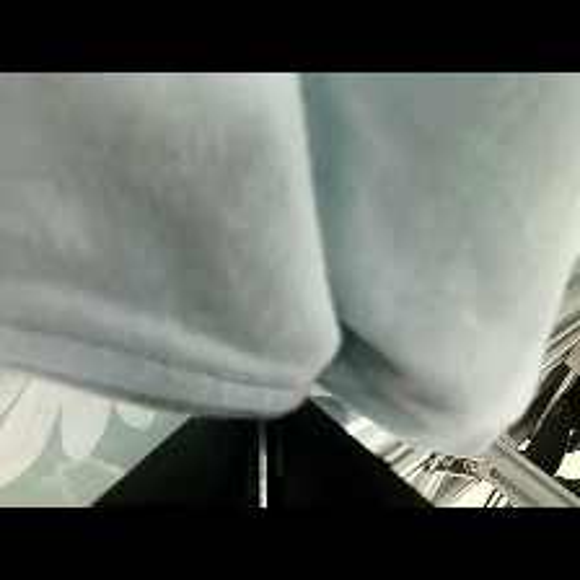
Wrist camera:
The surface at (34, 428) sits 15.4 centimeters from the camera.
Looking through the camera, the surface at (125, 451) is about 18.6 centimeters away.
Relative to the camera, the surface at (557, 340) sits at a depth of 49.9 centimeters.
